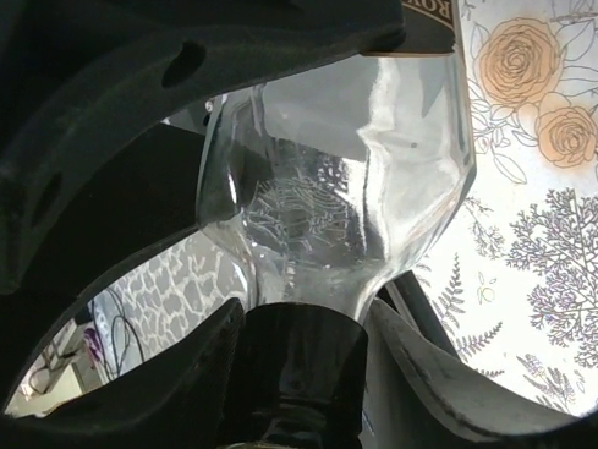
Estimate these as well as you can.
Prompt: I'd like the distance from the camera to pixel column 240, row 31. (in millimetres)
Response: About 92 millimetres.

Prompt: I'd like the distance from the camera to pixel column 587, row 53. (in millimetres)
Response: About 222 millimetres.

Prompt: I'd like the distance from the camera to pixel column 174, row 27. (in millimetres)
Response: About 81 millimetres.

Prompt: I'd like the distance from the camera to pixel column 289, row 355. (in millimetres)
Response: About 110 millimetres.

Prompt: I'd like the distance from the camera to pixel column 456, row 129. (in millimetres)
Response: About 128 millimetres.

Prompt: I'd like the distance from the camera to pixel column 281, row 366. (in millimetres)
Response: About 108 millimetres.

